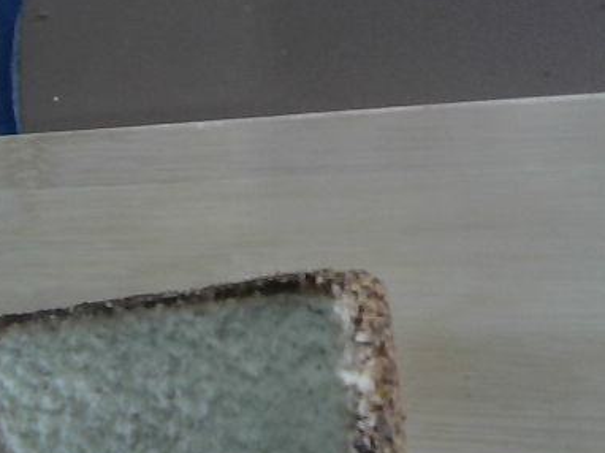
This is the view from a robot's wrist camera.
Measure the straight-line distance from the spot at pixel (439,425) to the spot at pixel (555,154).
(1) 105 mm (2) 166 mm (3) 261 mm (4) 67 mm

4

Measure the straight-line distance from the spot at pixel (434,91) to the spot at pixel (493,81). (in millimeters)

15 mm.

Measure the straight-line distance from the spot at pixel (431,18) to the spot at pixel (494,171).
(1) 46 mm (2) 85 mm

1

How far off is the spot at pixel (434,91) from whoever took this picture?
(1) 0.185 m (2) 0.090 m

1

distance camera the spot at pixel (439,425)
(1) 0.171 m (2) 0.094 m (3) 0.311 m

1

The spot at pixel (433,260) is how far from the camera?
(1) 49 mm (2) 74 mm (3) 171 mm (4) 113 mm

3

